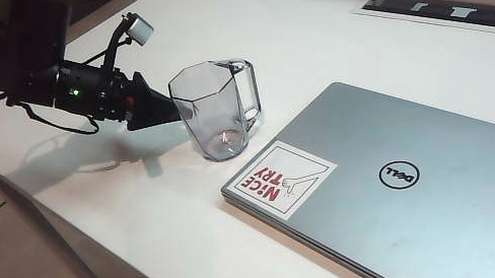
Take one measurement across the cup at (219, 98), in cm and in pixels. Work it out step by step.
Real size ≈ 11.8 cm
Endpoints: (202, 63), (244, 148)
Size in pixels = √((244 - 202)² + (148 - 63)²) = 95 px
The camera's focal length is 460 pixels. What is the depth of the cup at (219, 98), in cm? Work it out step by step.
Distance = focal length × real size / size in pixels = 460 × 11.8 / 95 = 57.1 cm
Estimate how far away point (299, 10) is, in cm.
83.1
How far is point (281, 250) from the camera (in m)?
0.467
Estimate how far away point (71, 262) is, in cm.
109.3
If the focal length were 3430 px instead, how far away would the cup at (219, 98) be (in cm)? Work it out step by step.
Distance = focal length × real size / size in pixels = 3430 × 11.8 / 95 = 426.0 cm
